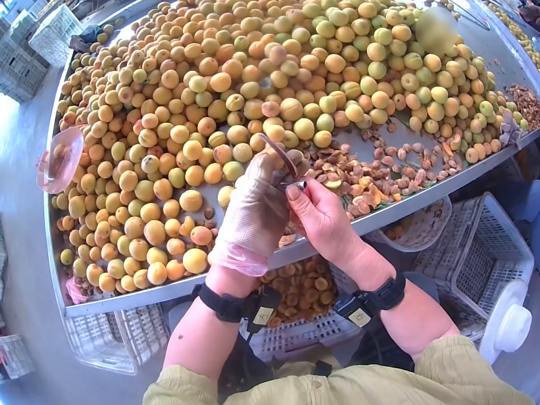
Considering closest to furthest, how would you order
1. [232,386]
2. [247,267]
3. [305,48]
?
1. [247,267]
2. [232,386]
3. [305,48]

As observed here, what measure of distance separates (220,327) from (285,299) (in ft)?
1.68

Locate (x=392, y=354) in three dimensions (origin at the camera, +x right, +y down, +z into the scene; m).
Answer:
(0.210, 0.266, 0.296)

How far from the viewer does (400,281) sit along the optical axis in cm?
25.7

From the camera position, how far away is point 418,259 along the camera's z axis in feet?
2.49

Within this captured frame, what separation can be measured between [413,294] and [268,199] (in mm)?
236

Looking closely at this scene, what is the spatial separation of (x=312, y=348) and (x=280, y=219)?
0.41 meters

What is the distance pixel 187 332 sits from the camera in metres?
0.25

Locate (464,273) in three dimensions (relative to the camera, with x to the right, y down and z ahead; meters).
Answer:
(0.881, 0.327, 0.744)

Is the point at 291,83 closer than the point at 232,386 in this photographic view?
No

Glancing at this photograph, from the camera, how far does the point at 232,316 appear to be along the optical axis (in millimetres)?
255

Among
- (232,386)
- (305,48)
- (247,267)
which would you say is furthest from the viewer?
(305,48)

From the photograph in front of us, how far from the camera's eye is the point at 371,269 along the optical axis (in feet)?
0.84

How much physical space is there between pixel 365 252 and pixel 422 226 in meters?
0.53

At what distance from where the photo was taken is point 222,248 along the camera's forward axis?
269mm

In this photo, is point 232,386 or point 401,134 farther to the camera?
point 401,134

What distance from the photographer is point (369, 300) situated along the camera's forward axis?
0.27 m

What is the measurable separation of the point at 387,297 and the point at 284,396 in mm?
179

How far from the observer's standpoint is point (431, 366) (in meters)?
0.19

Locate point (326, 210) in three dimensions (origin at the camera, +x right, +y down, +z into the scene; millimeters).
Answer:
(66, 10, 265)

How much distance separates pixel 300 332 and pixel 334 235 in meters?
0.51

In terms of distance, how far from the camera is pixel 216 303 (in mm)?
256
